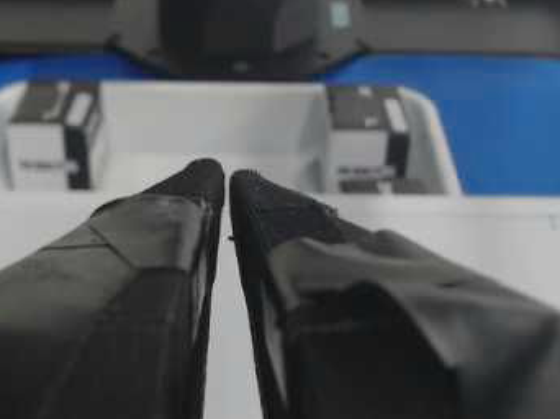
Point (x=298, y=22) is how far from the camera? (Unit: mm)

About 778 millimetres.

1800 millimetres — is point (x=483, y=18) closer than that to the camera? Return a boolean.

True

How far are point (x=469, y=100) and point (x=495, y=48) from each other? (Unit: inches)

About 4.0 inches apart.

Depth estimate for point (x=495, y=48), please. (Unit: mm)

Around 830 millimetres.

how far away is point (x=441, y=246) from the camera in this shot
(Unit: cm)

Point (x=441, y=246) sits about 49.7 centimetres away.

